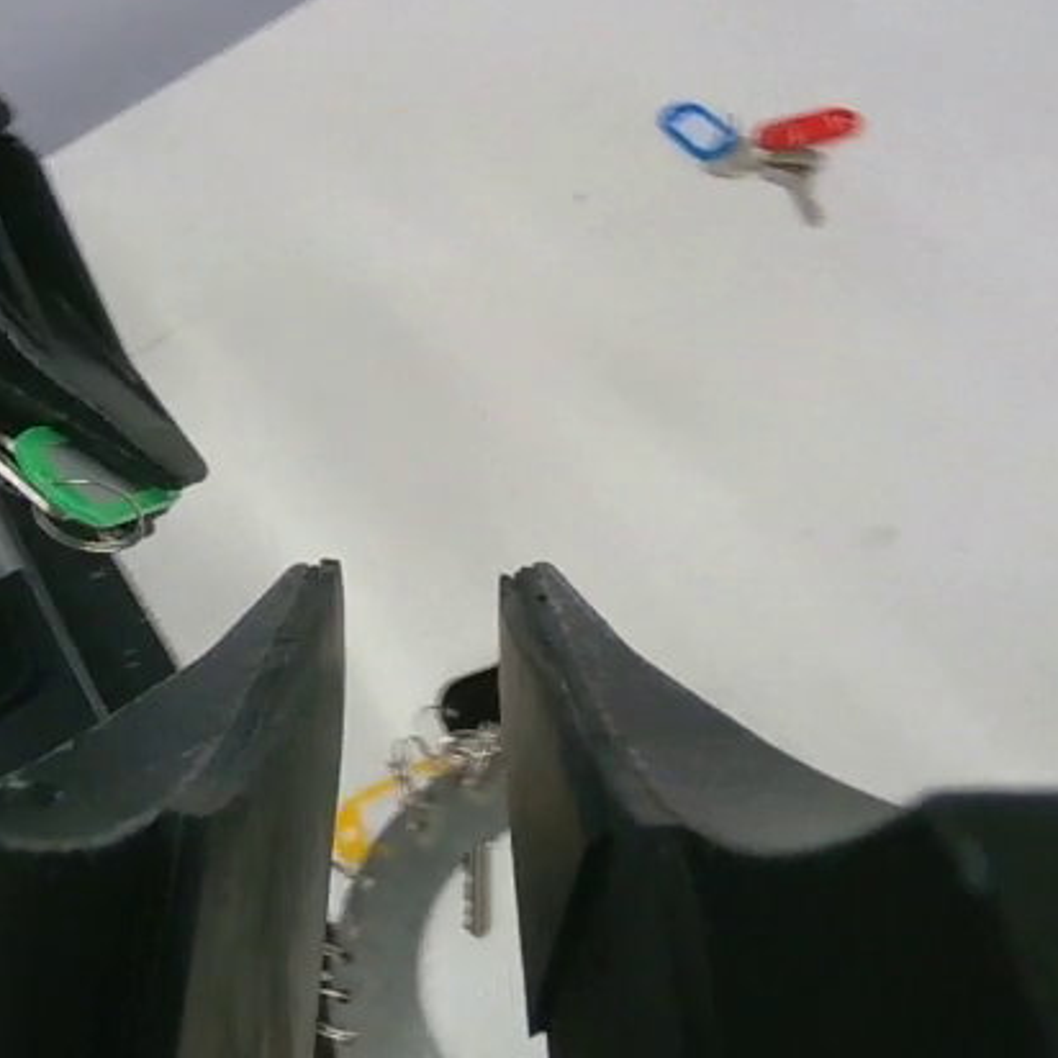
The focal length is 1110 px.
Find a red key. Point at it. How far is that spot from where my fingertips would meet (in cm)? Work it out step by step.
Where the fingertips would meet: pixel (420, 584), depth ≈ 14.9 cm
Red key: pixel (802, 132), depth ≈ 51.6 cm
Forward = object depth - fingertip depth = 51.6 - 14.9 = 36.7 cm
Right of the fingertips ≈ 17.5 cm
Down from the fingertips ≈ -16.7 cm
Distance = √(forward² + right² + down²) = √(36.7² + 17.5² + (-16.7)²) = 44.0 cm
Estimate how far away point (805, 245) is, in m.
0.478
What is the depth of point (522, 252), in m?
0.522
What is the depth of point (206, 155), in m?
0.642
